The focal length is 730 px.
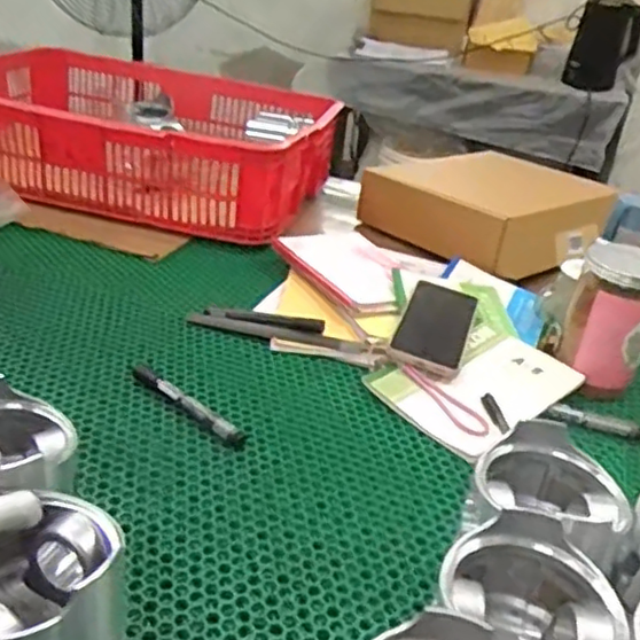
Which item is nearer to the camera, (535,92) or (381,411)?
(381,411)

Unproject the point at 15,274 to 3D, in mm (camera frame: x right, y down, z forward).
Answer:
(-356, -53, 838)

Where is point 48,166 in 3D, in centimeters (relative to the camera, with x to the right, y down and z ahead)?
(-37.8, -21.3, 99.3)

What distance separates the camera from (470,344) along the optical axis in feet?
2.628

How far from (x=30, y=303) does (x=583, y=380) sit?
59.2cm

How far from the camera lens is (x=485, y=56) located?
7.174 feet

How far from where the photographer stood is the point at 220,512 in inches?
22.47

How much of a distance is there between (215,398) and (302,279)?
244 millimetres

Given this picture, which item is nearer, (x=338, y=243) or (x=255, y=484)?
(x=255, y=484)

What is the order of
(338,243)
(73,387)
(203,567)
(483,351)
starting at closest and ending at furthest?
1. (203,567)
2. (73,387)
3. (483,351)
4. (338,243)

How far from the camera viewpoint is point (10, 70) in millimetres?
1213

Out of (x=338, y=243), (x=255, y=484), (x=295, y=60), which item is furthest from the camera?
(x=295, y=60)

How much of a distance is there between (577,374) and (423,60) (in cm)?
166.8

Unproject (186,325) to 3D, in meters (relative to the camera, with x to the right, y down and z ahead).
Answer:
(-0.148, 0.006, 0.803)

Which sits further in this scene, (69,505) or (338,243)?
(338,243)

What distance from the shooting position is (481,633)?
0.376m

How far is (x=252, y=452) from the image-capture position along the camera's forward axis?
635mm

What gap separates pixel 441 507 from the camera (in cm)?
61.2

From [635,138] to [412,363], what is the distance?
6.465 ft

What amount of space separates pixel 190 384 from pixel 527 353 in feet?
1.193

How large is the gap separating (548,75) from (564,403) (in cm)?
172.4

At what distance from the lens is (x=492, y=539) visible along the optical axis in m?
0.452

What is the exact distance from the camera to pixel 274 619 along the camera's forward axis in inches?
19.41
